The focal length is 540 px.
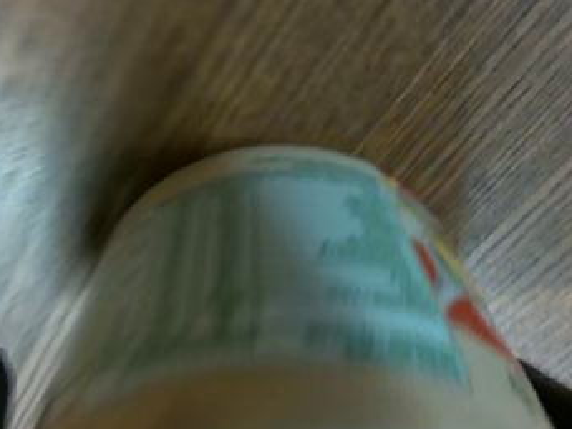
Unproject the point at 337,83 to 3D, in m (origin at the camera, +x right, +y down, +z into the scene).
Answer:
(0.008, -0.022, 0.089)

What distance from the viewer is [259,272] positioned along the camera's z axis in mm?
67

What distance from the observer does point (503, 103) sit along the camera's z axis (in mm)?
93

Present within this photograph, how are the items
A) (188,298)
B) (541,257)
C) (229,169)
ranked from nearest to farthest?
(188,298)
(229,169)
(541,257)

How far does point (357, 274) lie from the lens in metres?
0.068

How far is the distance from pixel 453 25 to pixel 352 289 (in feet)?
0.154

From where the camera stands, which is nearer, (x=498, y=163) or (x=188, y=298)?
(x=188, y=298)

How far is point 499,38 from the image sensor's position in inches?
3.41

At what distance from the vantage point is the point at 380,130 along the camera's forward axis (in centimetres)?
9.4

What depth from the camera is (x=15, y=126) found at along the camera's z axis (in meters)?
0.091

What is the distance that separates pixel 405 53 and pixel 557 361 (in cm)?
8.4

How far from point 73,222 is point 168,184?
0.022 metres

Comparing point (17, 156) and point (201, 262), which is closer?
point (201, 262)

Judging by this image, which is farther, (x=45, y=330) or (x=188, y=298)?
(x=45, y=330)

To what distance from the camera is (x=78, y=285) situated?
11.0 cm

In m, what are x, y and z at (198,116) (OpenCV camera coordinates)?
(-0.015, -0.017, 0.091)

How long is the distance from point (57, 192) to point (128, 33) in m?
0.034

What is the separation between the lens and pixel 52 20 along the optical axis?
81mm

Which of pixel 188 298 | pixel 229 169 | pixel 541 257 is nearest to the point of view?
pixel 188 298

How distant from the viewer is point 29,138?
0.302ft

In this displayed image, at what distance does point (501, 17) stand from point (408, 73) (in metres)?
0.016

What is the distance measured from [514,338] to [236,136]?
0.255 ft

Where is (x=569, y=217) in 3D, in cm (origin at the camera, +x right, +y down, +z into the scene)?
(5.4, 0.0, 10.6)
